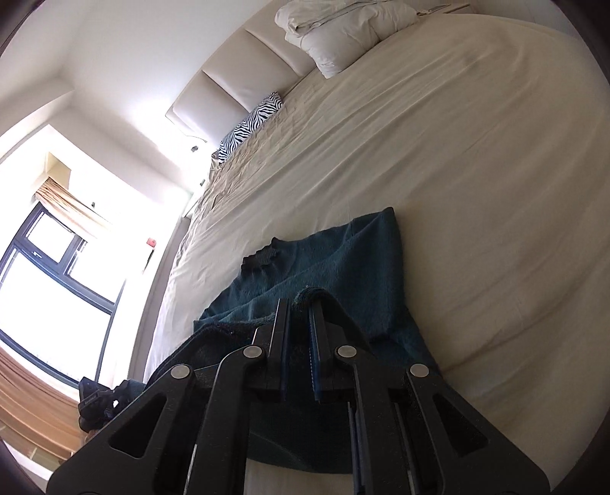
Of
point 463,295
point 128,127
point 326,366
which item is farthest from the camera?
point 128,127

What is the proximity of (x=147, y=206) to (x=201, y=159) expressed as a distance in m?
0.69

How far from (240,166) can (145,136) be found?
4.728 ft

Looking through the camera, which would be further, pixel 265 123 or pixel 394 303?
pixel 265 123

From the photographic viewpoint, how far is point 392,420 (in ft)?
0.15

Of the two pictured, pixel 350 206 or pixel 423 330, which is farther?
pixel 350 206

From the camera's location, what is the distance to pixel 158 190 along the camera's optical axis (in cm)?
189.6

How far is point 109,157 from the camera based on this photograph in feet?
4.97

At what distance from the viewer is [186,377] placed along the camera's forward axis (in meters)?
0.06

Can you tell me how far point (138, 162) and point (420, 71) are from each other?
2321 mm

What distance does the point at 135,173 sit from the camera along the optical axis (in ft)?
5.68

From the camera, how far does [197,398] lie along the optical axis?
0.06 m

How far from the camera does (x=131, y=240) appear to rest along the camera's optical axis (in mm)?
2131

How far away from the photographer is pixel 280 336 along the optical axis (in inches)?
3.52

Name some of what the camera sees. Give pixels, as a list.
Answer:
- window (50, 274)

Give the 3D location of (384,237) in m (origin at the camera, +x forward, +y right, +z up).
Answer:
(0.293, 0.110, 0.012)

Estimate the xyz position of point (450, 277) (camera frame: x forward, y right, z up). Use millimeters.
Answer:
(210, 158, -32)

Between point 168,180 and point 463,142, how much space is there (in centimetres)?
237.6
